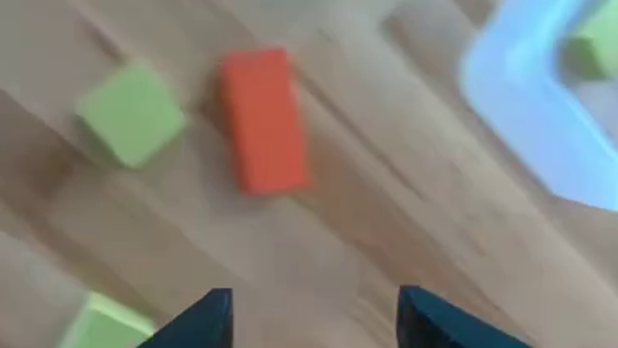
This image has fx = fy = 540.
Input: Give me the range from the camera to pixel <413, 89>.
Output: 0.284 metres.
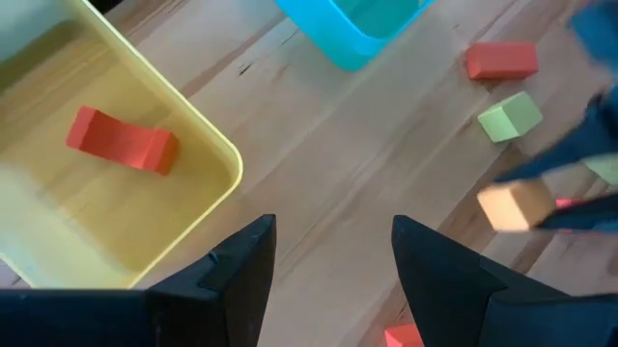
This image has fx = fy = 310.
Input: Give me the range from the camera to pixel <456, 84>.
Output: 0.290 metres.
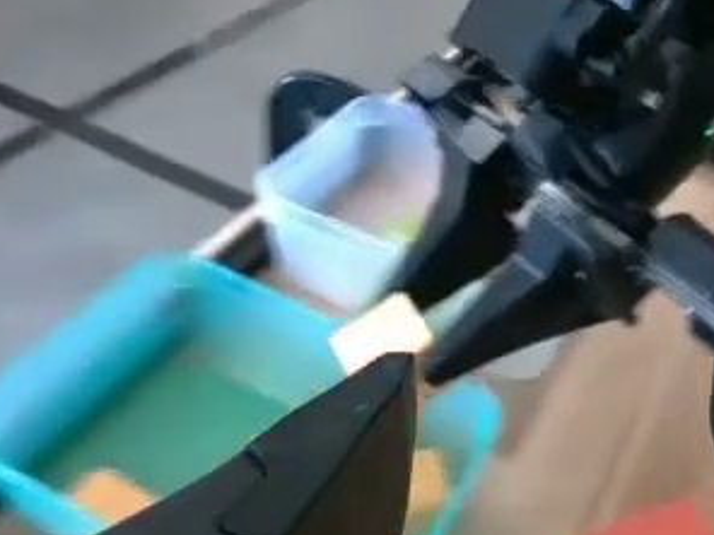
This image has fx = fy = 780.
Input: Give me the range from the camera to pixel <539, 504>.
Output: 0.368 metres.
